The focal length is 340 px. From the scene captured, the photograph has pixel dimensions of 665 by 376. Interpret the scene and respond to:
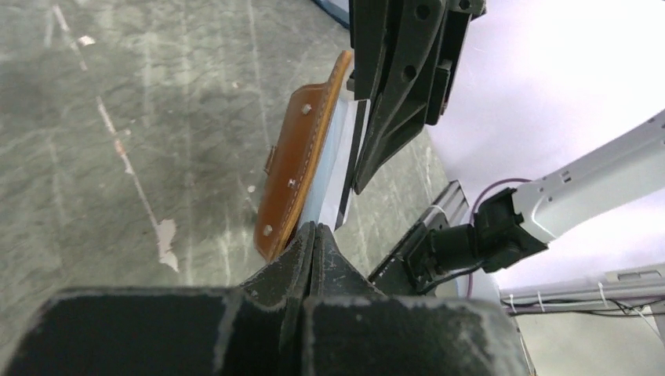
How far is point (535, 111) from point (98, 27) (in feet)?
2.244

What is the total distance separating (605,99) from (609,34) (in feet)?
0.338

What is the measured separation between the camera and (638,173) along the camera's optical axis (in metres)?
0.328

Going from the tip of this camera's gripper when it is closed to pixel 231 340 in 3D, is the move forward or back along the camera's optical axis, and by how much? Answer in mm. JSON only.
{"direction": "back", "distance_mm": 115}

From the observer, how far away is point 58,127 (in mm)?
180

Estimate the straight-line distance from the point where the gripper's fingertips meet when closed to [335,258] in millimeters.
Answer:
49

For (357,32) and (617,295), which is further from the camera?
(617,295)

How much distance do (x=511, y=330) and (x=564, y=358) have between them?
1116 mm

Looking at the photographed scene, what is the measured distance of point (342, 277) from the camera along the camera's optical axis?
86 mm

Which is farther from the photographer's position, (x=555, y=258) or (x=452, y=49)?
(x=555, y=258)

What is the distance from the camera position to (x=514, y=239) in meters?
0.416

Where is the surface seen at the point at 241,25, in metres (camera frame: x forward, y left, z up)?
(0.326, 0.087, 0.159)

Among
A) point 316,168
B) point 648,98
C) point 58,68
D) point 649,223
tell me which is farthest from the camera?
point 649,223

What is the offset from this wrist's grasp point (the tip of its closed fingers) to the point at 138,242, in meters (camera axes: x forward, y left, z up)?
(0.045, 0.106, -0.013)

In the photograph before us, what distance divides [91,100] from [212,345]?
0.222 m

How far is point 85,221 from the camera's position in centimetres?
17.7

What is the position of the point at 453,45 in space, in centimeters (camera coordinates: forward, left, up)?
(21.7, -7.9, 9.4)

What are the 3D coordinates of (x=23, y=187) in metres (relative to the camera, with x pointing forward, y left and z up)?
(0.161, 0.148, 0.001)

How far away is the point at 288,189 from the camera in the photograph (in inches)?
5.46

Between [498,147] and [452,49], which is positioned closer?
[452,49]

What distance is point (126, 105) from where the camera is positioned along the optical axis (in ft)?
0.700

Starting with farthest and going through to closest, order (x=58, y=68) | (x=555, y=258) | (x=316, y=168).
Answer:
(x=555, y=258)
(x=58, y=68)
(x=316, y=168)

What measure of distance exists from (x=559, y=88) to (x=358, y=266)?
1.731 feet

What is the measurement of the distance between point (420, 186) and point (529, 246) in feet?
0.655

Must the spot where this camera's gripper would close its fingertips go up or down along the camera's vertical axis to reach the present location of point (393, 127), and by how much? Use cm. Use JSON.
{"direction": "up", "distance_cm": 6.0}

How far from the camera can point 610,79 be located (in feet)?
1.860

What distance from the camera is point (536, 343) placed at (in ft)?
2.906
